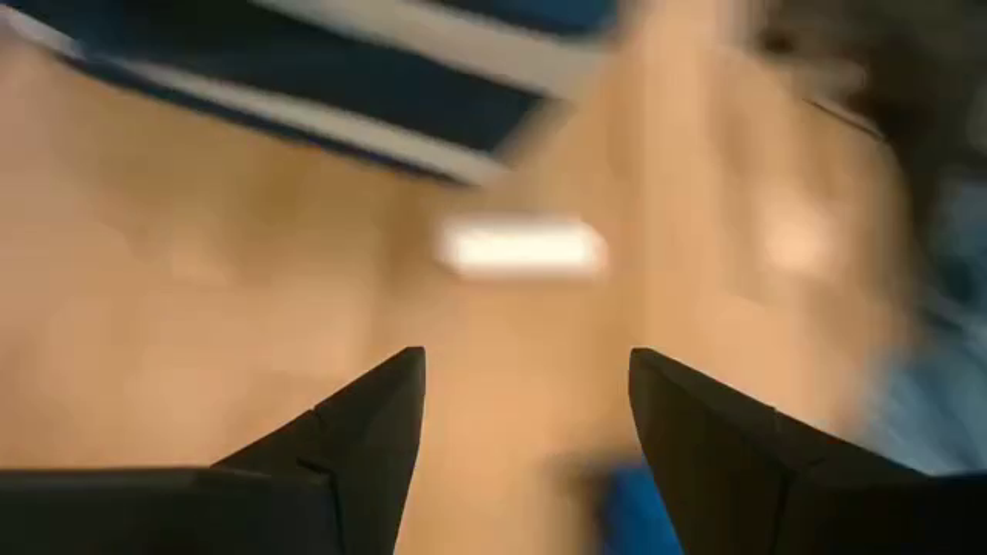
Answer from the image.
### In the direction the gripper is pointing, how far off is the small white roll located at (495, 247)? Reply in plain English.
Along where the gripper points, the separation between its tips and the small white roll located at (495, 247) is 0.137m.

